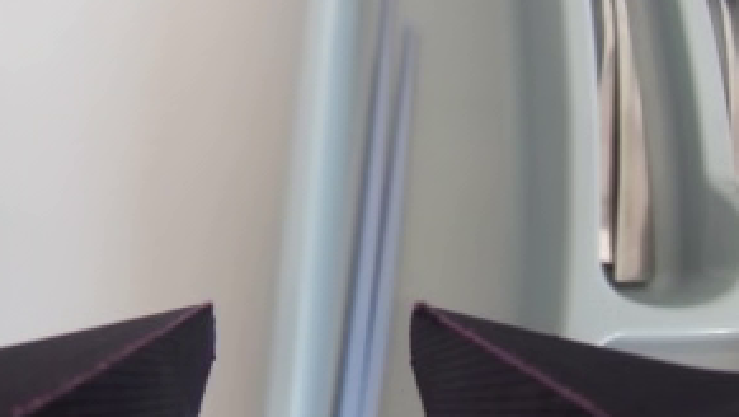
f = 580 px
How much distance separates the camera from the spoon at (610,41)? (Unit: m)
Roughly 0.220 m from the viewpoint.
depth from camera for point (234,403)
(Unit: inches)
It's roughly 7.9 in from the lens.
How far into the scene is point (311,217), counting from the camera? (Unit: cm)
Point (311,217) sits about 16.6 cm away.
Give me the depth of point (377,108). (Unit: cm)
Roughly 22.0 cm.
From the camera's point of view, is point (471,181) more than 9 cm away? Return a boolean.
true
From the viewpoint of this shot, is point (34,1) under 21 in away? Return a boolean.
true
